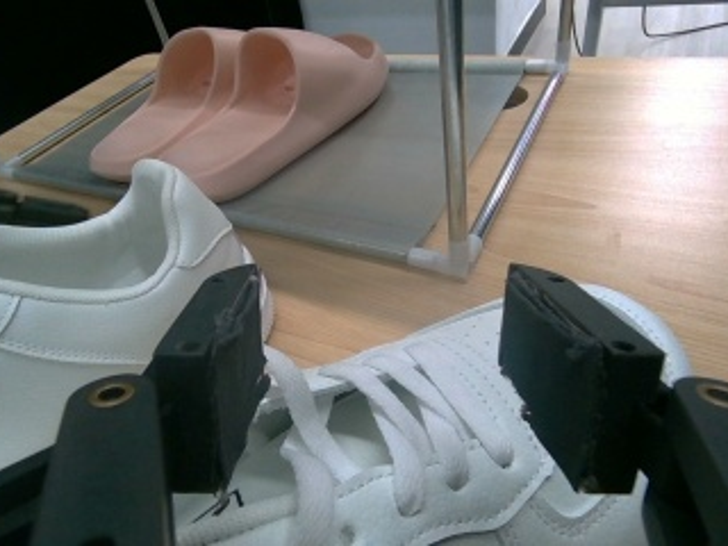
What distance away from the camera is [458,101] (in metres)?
0.208

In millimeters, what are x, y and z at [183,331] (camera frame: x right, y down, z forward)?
(-28, 9, 76)

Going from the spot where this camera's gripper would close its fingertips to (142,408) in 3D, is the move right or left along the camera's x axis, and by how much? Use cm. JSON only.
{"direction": "left", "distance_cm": 3.2}

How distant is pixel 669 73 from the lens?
0.397m

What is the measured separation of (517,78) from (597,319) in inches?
15.93

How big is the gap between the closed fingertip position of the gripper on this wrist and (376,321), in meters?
0.155

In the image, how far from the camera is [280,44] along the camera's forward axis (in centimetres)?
40.8

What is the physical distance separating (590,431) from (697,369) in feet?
0.595

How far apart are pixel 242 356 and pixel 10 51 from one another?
4.295ft

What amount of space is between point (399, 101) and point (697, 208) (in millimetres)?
246

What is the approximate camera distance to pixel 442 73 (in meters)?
0.203

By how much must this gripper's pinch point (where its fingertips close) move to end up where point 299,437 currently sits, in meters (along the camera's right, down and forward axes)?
(-0.020, 0.037, 0.015)

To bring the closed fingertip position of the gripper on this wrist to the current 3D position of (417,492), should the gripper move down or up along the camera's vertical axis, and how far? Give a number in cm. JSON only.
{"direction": "down", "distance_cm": 4.5}

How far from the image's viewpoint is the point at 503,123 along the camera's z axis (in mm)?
386

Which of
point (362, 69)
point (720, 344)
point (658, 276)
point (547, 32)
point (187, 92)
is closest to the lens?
point (720, 344)

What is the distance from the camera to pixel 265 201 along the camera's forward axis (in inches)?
14.27

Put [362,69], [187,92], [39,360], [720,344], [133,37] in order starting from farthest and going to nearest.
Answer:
[133,37]
[187,92]
[362,69]
[720,344]
[39,360]

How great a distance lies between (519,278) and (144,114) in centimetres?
44.9

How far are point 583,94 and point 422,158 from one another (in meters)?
0.146

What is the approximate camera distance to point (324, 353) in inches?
10.08

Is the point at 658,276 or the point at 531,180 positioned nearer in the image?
the point at 658,276

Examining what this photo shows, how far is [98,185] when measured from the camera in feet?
1.381

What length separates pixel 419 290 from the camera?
10.91 inches

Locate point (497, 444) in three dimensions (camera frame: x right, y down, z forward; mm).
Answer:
(35, 45, 131)

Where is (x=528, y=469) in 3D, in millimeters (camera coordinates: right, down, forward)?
(43, 51, 131)

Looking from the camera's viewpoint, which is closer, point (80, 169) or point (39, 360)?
point (39, 360)
